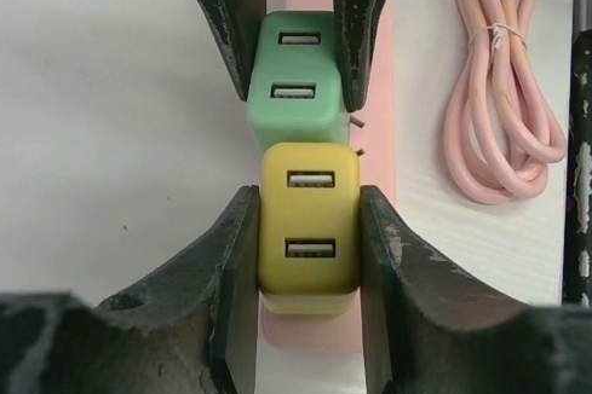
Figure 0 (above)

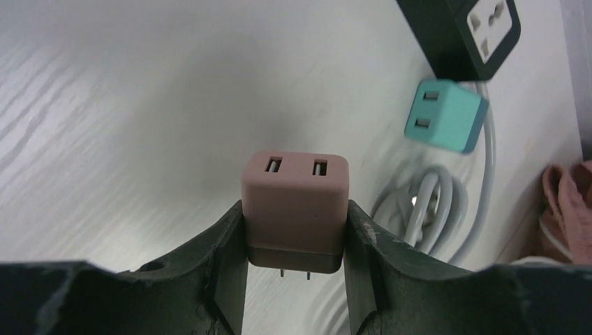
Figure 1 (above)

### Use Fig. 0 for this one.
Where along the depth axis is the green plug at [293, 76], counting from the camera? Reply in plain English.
The scene depth at the green plug at [293, 76] is 14.4 cm.

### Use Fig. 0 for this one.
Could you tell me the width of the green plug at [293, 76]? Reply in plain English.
In reality, the green plug at [293, 76] is 2.5 cm wide.

